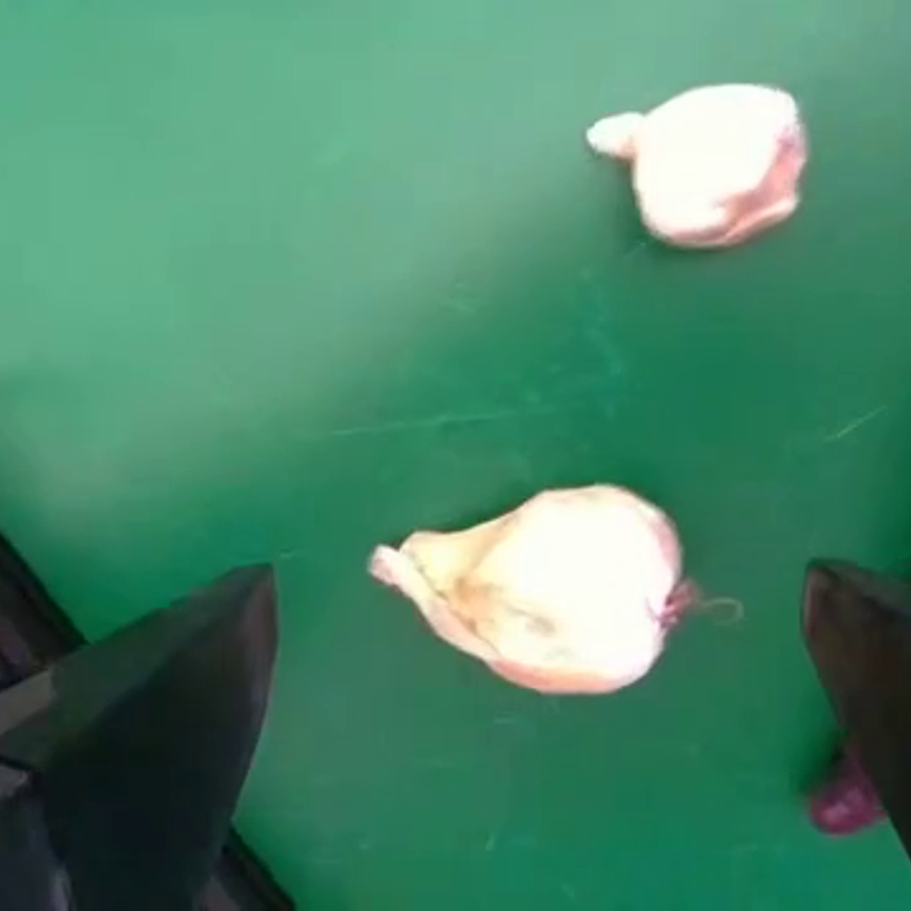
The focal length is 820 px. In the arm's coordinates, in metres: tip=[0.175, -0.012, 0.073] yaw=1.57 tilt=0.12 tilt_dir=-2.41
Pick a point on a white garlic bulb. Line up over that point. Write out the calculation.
White garlic bulb: pixel (555, 588)
Spot straight below the gripper: (534, 484)
Gap right in the picture ≈ 0.005 m
Gap up in the picture ≈ -0.016 m
Picture right, in the arm's axes = (cos(yaw), sin(yaw)) = (cos(1.57), sin(1.57)) = (0.001, 1.000)
Picture up, in the arm's axes = (-sin(yaw), cos(yaw)) = (-1.000, 0.001)
Move = gap right × picture right + gap up × picture up = 0.005 × (0.001, 1.000) + (-0.016) × (-1.000, 0.001) = (0.016, 0.005) m
New position = tip + move = (0.175, -0.012) + (0.016, 0.005) = (0.191, -0.007) m
Distance to move = √(0.016² + 0.005²) = 0.017 m
Lined up already (within 0.02 m)? 0.017 < 0.02, so yes
